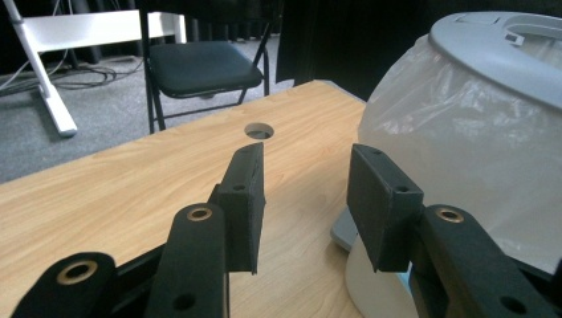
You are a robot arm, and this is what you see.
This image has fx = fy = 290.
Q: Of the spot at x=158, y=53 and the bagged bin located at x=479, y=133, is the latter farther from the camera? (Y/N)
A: N.
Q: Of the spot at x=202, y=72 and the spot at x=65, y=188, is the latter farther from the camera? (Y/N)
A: N.
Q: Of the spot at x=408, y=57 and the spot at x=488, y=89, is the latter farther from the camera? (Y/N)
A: N.
